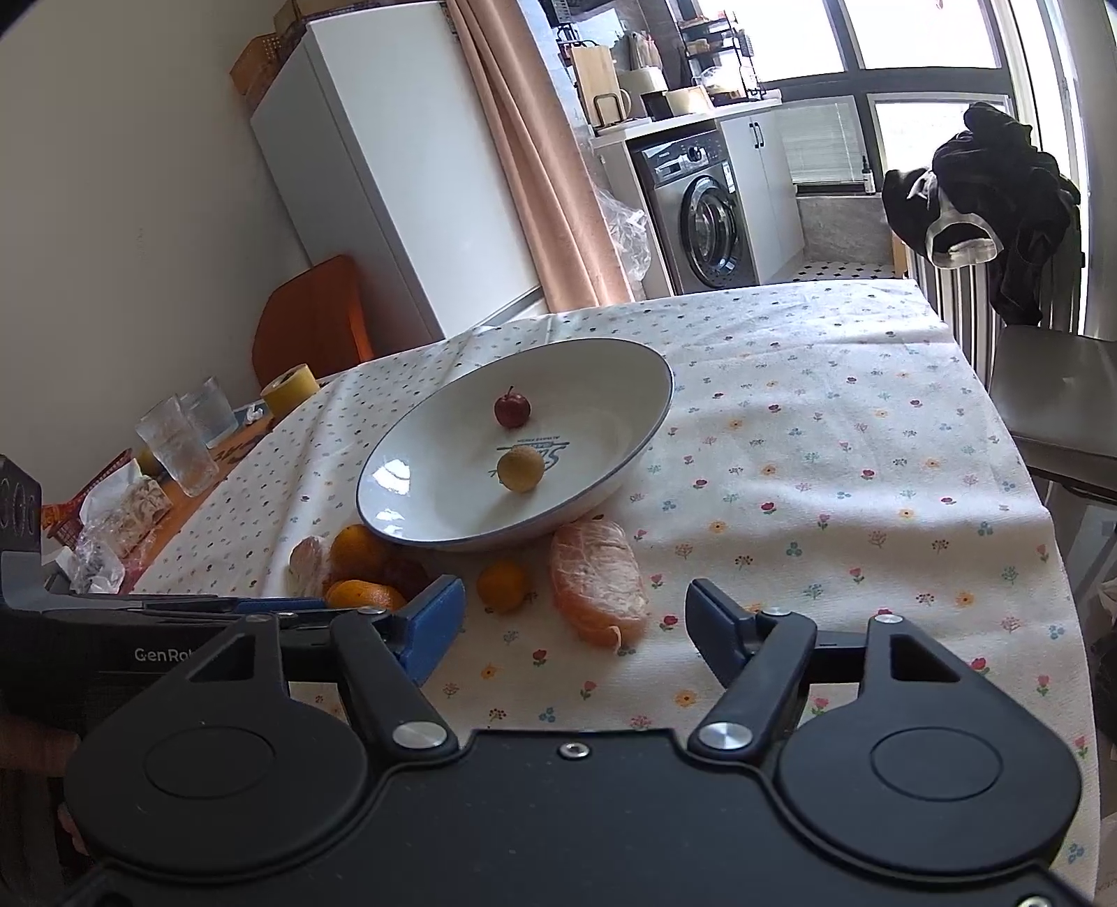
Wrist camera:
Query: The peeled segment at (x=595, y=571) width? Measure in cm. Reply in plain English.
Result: Measured across, the peeled segment at (x=595, y=571) comes to 4.0 cm.
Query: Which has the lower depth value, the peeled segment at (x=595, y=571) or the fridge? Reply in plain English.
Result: Between the peeled segment at (x=595, y=571) and the fridge, the one closer to the camera is the peeled segment.
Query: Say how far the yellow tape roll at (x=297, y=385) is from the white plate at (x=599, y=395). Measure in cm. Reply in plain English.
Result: The yellow tape roll at (x=297, y=385) and the white plate at (x=599, y=395) are 48.8 cm apart.
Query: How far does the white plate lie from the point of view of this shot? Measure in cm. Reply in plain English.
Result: The range from the camera to the white plate is 35.9 cm.
